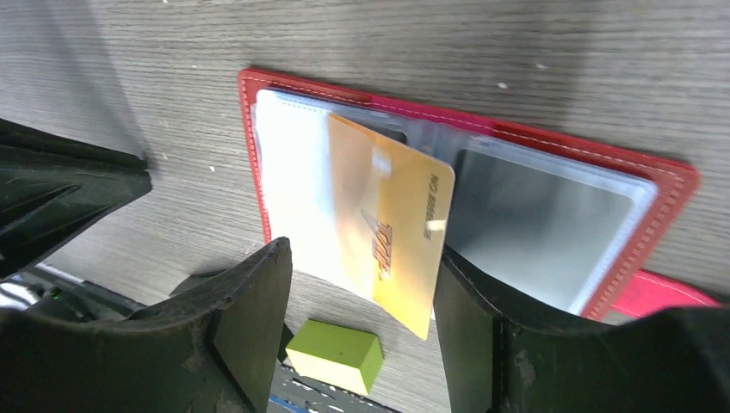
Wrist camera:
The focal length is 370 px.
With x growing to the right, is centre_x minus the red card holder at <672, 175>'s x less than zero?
yes
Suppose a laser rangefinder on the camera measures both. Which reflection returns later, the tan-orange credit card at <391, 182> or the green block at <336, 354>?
the green block
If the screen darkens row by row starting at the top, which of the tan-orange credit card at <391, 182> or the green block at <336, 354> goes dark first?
the tan-orange credit card
